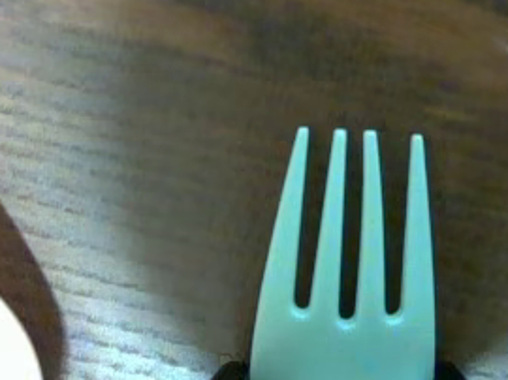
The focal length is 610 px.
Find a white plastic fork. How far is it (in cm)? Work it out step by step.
Location: (339, 367)
Edge pixels: (256, 322), (433, 322)
Size in the image = 433 − 256 = 177 px
Actual size ≈ 2.5 cm
Depth = focal length × actual size ÷ size in the image = 610 × 2.5 ÷ 177 = 8.6 cm
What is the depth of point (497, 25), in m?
0.079
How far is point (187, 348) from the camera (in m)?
0.098
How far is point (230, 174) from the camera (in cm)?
8.8
